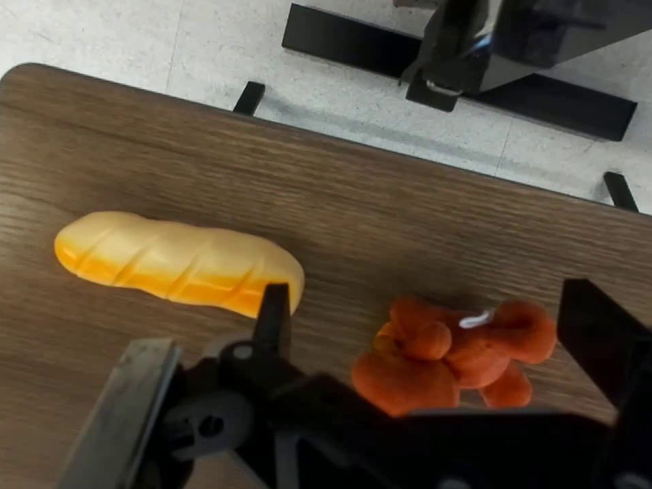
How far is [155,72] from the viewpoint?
0.908 metres

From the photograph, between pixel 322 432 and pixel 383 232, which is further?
pixel 383 232

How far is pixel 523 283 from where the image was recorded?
0.724ft

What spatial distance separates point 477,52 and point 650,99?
89.1cm

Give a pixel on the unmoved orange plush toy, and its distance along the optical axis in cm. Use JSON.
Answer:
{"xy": [473, 358], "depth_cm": 17.3}

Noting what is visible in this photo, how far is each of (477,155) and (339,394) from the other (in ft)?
2.884

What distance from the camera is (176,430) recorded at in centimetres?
9.7

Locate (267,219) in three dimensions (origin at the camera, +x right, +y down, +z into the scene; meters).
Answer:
(-0.025, -0.011, 0.221)

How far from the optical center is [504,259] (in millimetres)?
219

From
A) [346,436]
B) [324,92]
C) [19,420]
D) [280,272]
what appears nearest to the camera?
[346,436]

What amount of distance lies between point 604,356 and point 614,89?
0.923 meters

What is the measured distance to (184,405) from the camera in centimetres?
9.8

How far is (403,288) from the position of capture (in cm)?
22.4

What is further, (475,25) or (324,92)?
(324,92)

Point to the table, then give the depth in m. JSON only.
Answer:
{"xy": [356, 216], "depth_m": 0.219}

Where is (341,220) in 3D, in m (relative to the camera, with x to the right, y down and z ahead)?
(0.007, -0.011, 0.219)

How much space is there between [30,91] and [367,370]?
0.181 metres

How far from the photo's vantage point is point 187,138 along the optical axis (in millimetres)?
216

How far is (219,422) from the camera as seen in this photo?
10.2 centimetres
